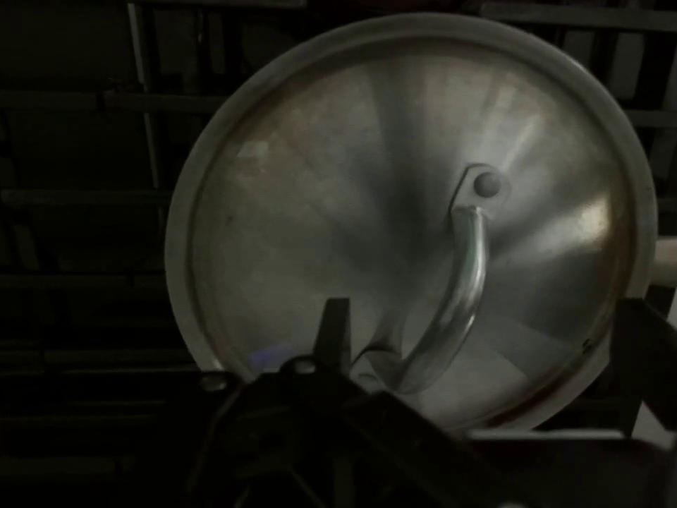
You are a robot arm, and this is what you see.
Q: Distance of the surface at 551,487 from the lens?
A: 81 mm
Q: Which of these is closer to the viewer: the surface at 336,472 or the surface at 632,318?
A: The surface at 336,472
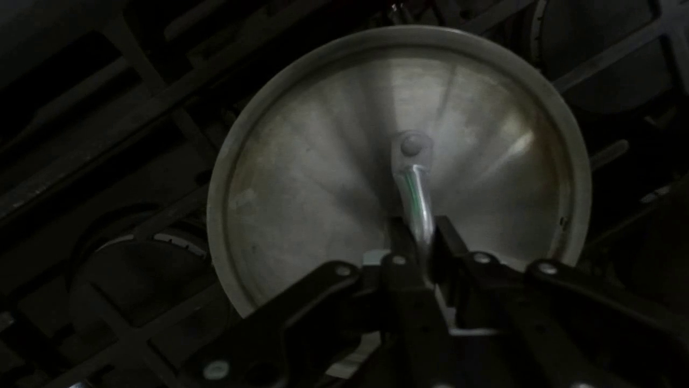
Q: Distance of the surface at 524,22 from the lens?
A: 247 mm
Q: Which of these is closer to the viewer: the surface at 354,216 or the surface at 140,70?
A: The surface at 354,216
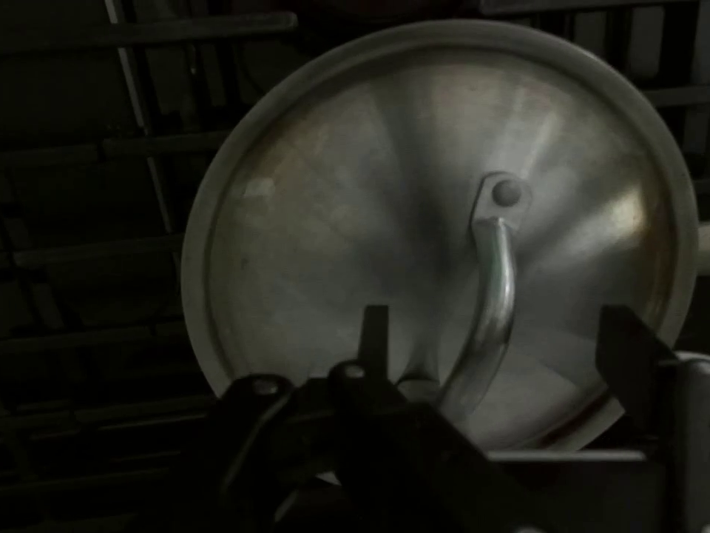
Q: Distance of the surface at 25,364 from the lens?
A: 339 mm
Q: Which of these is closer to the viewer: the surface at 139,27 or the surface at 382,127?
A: The surface at 382,127
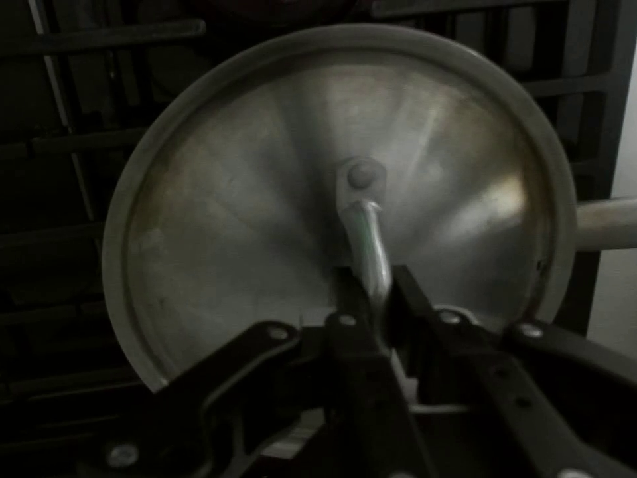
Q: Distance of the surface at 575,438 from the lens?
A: 80 mm
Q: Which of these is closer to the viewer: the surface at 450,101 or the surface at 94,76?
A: The surface at 450,101
